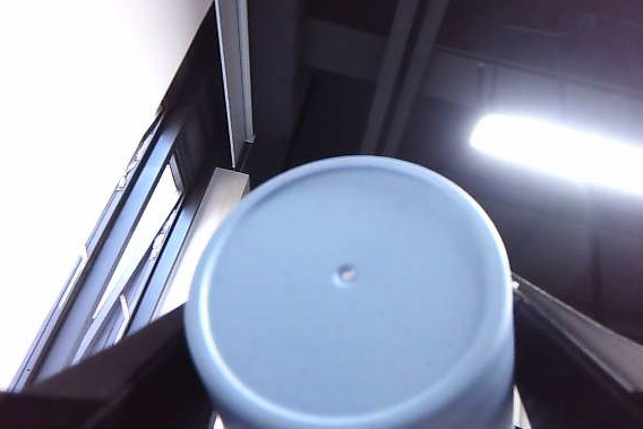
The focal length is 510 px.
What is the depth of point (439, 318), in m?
0.086
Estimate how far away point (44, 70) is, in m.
1.012
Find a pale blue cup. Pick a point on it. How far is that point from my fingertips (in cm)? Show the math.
Where the fingertips would meet: pixel (365, 289), depth ≈ 13.3 cm
Pale blue cup: pixel (348, 288), depth ≈ 9.1 cm
Forward = object depth - fingertip depth = 9.1 - 13.3 = -4.2 cm
Right of the fingertips ≈ -0.3 cm
Down from the fingertips ≈ -0.9 cm
Straight-line distance = sqrt(forward^2 + right^2 + down^2) = sqrt((-4.2)^2 + (-0.3)^2 + (-0.9)^2) = 4.3 cm
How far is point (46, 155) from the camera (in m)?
1.123
